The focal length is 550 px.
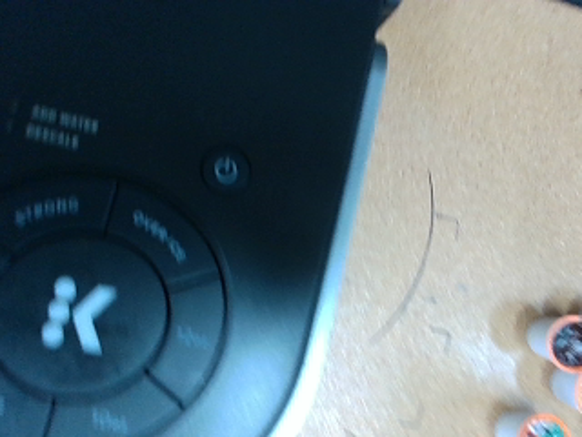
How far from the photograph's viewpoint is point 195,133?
0.448 feet

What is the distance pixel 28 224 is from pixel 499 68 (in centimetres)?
47.1

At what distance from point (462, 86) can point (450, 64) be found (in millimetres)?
22

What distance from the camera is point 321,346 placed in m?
0.142

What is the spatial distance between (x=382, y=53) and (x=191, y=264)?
76 millimetres

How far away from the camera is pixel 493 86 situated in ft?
1.656

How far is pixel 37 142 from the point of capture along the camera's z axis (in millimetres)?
128

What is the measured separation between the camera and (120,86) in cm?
13.3

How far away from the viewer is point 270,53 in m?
0.143

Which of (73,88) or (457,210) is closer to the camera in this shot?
(73,88)

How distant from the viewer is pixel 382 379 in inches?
18.27

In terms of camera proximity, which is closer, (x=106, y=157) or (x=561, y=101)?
(x=106, y=157)

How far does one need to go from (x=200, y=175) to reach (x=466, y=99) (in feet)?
1.351

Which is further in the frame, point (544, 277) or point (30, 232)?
point (544, 277)

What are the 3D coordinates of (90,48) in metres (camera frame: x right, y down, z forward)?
(-0.049, -0.040, 0.132)

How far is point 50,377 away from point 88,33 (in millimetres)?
80

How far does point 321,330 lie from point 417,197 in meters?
0.356

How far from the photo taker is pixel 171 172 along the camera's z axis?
0.134 m

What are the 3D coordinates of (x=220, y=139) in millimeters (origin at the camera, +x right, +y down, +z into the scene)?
(-20, -19, 138)

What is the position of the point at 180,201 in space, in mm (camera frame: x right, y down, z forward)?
(-29, -4, 134)

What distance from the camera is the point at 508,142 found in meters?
0.505
